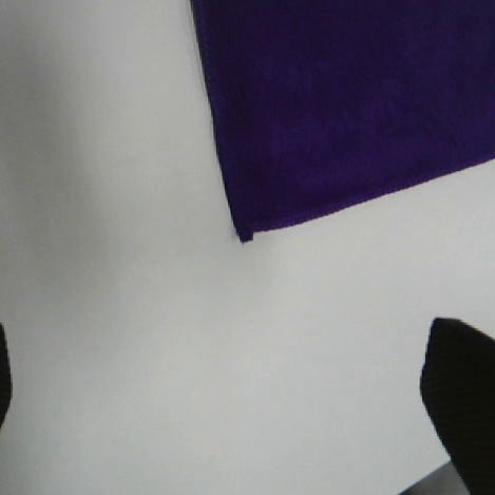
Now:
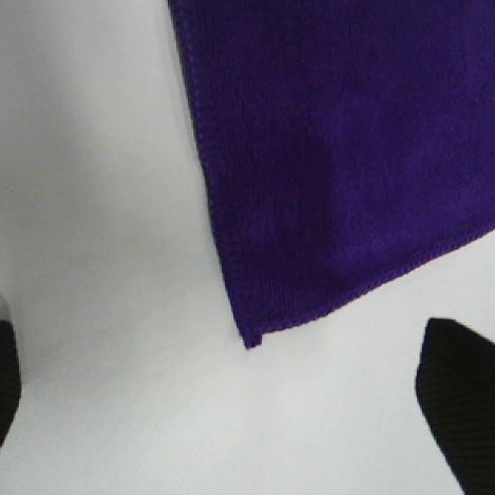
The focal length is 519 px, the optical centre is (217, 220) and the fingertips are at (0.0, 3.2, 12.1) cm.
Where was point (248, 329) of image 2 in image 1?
[242, 227]
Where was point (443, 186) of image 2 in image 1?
[393, 136]
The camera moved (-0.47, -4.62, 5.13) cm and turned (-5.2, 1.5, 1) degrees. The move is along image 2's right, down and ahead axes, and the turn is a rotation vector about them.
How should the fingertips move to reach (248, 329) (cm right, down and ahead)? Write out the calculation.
In image 1: (242, 227)
Lens distortion: small
With the camera's turn undone = (242, 227) rotated by (5.2, -1.5, -1) degrees = (228, 180)
Disparity in y = 180 - 329 = -149 px
Pixels from centre = 180 - 220 = -40 px
Depth = (focal length × move down - pixels from centre × move ahead) / disparity = (519 × (-4.62) - (-40) × 5.13) / (-149) = (-2397.78 - (-205.2)) / (-149) = -2192.58 / (-149) = 14.7 cm
Right of the camera = (x - centre x) × depth / focal length = (248 - 217) × 14.7 / 519 = 0.9 cm
Down from the camera = (y - centre y) × depth / focal length = (329 - 220) × 14.7 / 519 = 3.1 cm
From the fingertips = (right, down, depth) - fingertips = (0.9, 3.1, 14.7) - (0.0, 3.2, 12.1) = (0.9, -0.1, 2.6) cm
Would the fingertips close on that exact spot? no
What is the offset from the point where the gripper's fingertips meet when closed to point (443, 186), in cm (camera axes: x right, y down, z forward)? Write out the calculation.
In image 1: (393, 136)
Lens distortion: small
With the camera's turn undone = (393, 136) rotated by (5.2, -1.5, -1) degrees = (379, 85)
Disparity in y = 85 - 186 = -101 px
Pixels from centre = 85 - 220 = -135 px
Depth = (focal length × move down - pixels from centre × move ahead) / disparity = (519 × (-4.62) - (-135) × 5.13) / (-101) = (-2397.78 - (-692.55)) / (-101) = -1705.23 / (-101) = 16.9 cm
Right of the camera = (x - centre x) × depth / focal length = (443 - 217) × 16.9 / 519 = 7.4 cm
Down from the camera = (y - centre y) × depth / focal length = (186 - 220) × 16.9 / 519 = -1.1 cm
From the fingertips = (right, down, depth) - fingertips = (7.4, -1.1, 16.9) - (0.0, 3.2, 12.1) = (7.4, -4.3, 4.8) cm
Would the fingertips close on that exact spot? no
